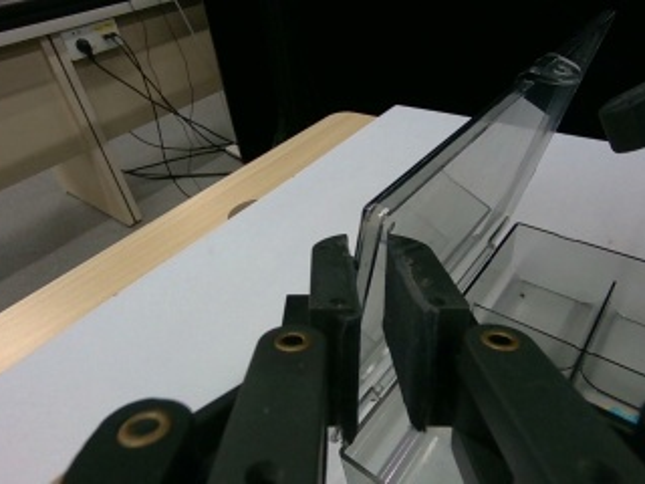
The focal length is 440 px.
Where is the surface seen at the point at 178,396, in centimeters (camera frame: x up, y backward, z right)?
(-9.1, -25.8, -8.4)

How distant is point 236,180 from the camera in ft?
1.65

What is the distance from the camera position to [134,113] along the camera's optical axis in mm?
1529

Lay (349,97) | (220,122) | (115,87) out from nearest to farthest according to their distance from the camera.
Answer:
1. (349,97)
2. (115,87)
3. (220,122)

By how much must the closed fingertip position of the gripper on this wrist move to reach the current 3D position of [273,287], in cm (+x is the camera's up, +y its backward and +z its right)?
(-2.6, -20.8, -4.8)

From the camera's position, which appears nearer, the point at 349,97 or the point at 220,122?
the point at 349,97

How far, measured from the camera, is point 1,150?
129.5 cm

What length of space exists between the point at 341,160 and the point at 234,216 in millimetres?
133

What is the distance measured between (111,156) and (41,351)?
1.41 metres

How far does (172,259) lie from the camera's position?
36.4cm

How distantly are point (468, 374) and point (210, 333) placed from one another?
0.25 m

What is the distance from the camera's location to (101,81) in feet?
4.64

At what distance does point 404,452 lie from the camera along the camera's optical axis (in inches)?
8.36

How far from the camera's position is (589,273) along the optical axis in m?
0.26

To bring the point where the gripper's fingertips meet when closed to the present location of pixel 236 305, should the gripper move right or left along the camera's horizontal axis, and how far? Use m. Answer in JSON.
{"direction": "left", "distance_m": 0.073}

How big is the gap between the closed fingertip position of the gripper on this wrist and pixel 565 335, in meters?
0.20

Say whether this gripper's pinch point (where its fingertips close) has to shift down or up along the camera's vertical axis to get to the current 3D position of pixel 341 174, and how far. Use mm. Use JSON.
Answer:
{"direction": "up", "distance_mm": 75}

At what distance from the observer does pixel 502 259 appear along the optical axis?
0.27 m

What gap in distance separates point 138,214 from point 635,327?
171.4 cm

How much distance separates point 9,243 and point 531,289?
196.4 centimetres

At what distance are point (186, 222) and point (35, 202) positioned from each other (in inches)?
74.34

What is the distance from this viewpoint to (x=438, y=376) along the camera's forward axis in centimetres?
7.1

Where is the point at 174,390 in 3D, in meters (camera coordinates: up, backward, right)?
(-0.088, -0.261, -0.088)

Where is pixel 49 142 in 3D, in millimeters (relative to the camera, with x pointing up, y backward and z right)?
(313, -1383, -857)

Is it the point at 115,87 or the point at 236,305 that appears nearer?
the point at 236,305

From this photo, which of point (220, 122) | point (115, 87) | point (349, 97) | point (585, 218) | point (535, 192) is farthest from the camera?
point (220, 122)

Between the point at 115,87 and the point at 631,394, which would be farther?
the point at 115,87
